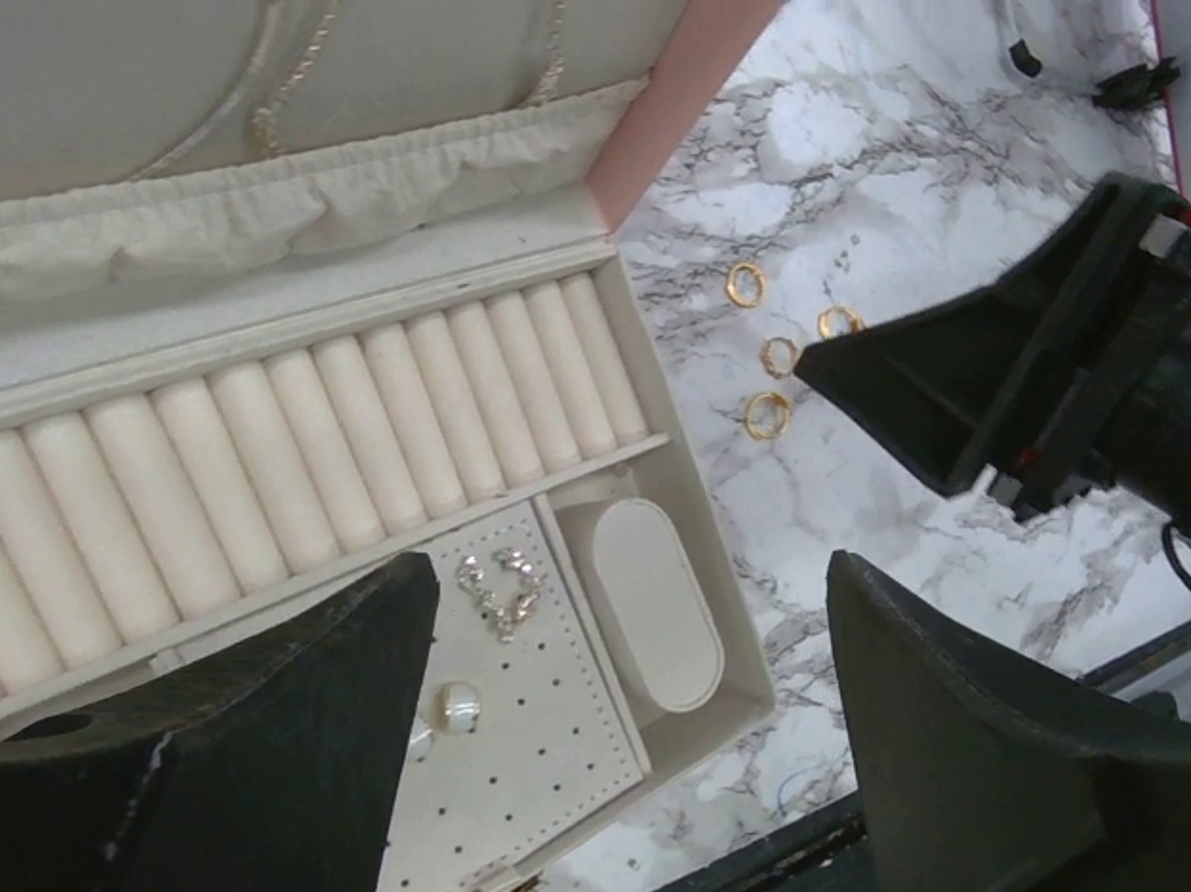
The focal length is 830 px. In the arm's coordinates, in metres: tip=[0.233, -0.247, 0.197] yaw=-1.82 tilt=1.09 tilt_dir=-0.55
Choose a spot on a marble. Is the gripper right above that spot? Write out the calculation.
Marble: pixel (877, 170)
Going straight down, the gripper lands at: (456, 576)
Gap right in the picture ≈ 0.240 m
Gap up in the picture ≈ 0.219 m
Picture right, in the arm's axes = (cos(yaw), sin(yaw)) = (cos(-1.82), sin(-1.82)) = (-0.247, -0.969)
Picture up, in the arm's axes = (-sin(yaw), cos(yaw)) = (0.969, -0.247)
Move = gap right × picture right + gap up × picture up = 0.240 × (-0.247, -0.969) + 0.219 × (0.969, -0.247) = (0.153, -0.287) m
Target = tip + move = (0.233, -0.247) + (0.153, -0.287) = (0.386, -0.534) m
Length of the move = √(0.153² + (-0.287)²) = 0.325 m
Lined up (within 0.02 m)? 0.325 ≥ 0.02, so no
